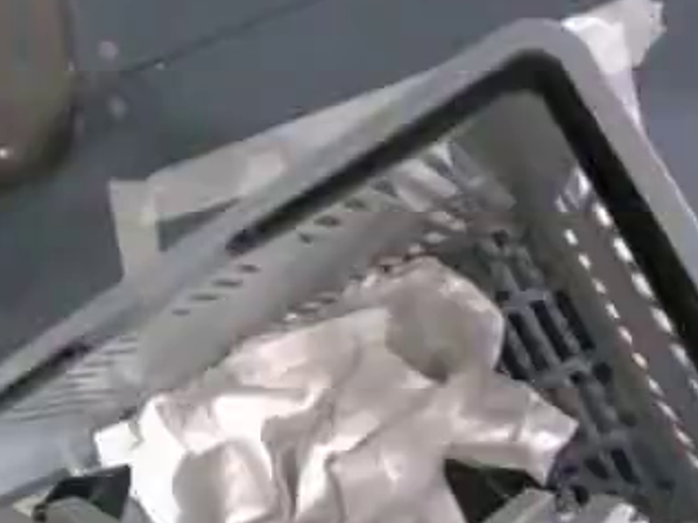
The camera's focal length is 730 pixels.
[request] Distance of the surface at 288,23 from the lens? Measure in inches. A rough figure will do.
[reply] 21 inches
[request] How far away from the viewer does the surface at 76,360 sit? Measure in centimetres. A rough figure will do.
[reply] 35 centimetres
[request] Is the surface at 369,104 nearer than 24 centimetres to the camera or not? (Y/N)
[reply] N
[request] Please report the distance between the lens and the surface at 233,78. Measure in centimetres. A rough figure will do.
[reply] 54 centimetres
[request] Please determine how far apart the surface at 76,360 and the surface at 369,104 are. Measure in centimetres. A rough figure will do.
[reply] 27 centimetres
